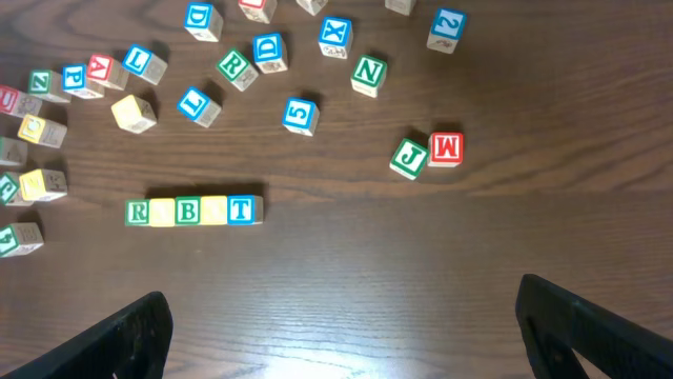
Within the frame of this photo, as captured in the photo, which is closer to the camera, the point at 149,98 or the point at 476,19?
the point at 476,19

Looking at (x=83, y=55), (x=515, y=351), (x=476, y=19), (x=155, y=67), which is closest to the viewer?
(x=515, y=351)

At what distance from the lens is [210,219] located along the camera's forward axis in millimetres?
364

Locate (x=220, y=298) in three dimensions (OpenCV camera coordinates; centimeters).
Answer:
(-12.9, 12.6, 38.8)

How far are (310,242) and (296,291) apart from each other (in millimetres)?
56

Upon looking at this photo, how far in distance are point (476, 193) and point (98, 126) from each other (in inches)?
18.12

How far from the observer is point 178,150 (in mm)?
410

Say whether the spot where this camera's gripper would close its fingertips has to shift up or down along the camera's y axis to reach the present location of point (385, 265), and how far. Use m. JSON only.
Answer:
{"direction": "down", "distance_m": 0.049}

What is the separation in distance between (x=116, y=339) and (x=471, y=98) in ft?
1.242

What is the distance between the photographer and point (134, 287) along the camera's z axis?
403mm

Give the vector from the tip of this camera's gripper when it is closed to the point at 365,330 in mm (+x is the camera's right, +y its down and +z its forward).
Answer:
(35, 117, 270)

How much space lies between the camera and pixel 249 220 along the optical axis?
14.11 inches

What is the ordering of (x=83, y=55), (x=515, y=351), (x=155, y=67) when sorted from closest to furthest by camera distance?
(x=515, y=351), (x=155, y=67), (x=83, y=55)

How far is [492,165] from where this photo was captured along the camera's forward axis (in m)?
0.360

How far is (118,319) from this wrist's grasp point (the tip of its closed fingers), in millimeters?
52

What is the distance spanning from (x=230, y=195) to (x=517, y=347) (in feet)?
1.137

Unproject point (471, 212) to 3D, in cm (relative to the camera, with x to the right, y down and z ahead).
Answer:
(14.6, 2.6, 36.0)

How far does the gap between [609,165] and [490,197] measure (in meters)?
0.122

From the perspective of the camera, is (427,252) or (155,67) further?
(155,67)

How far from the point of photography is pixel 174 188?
0.406 metres

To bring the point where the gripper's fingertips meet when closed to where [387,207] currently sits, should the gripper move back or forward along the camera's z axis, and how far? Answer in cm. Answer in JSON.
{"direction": "forward", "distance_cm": 27.7}

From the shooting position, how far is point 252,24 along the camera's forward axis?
41.0 cm

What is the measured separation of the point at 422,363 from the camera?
354 mm

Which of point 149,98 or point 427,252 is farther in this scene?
point 149,98

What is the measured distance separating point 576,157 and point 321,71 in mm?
289

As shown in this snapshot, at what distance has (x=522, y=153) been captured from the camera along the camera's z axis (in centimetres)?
35.8

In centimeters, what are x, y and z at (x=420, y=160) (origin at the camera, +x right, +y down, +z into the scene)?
(8.7, -2.7, 34.1)
